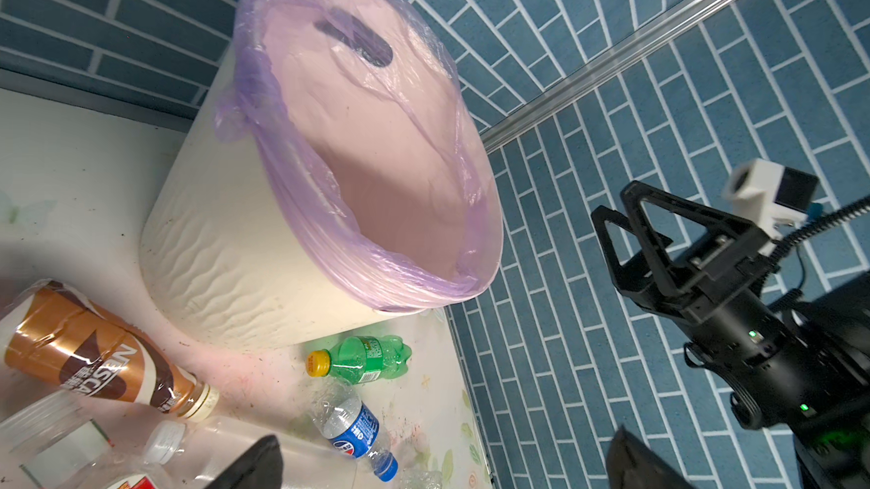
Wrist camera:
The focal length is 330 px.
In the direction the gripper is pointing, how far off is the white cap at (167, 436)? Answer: 13.4 cm
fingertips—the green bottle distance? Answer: 38.6 cm
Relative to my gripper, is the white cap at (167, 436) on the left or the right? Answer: left
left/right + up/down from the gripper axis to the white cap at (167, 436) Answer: left by 23.7 cm, then down by 17.2 cm
